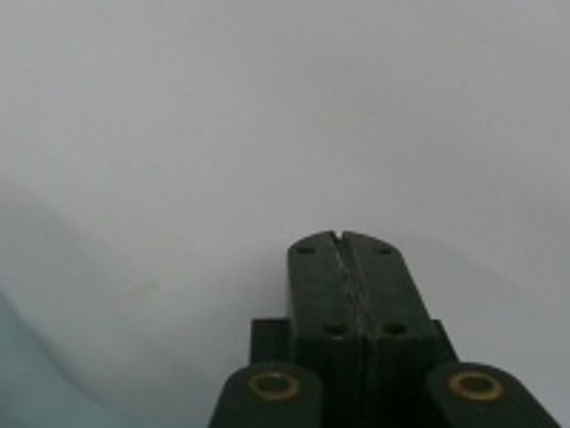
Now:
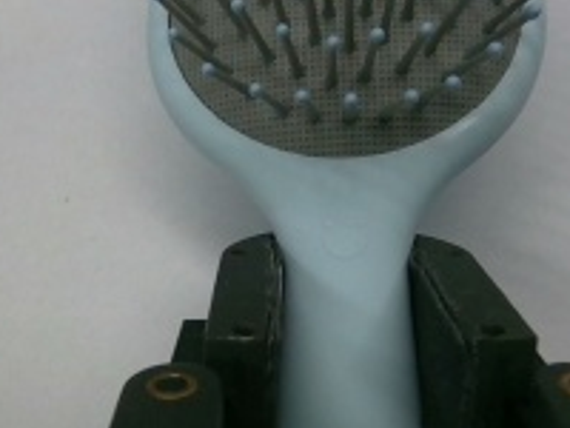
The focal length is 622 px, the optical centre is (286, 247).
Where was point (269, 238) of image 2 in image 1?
on the gripper
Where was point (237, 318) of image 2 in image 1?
on the gripper
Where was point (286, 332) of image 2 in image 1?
moved
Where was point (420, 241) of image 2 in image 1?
on the gripper
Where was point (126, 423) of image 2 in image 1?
on the gripper
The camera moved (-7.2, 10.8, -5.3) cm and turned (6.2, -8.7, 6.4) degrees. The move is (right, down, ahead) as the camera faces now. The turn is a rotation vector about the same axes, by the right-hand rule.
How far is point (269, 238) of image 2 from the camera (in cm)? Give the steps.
Same point in image 1: it moves with the camera, so can't triangulate
Depth by eye ≈ 9.4 cm
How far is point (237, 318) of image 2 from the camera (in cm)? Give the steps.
Same point in image 1: it moves with the camera, so can't triangulate
Depth by eye ≈ 7.4 cm
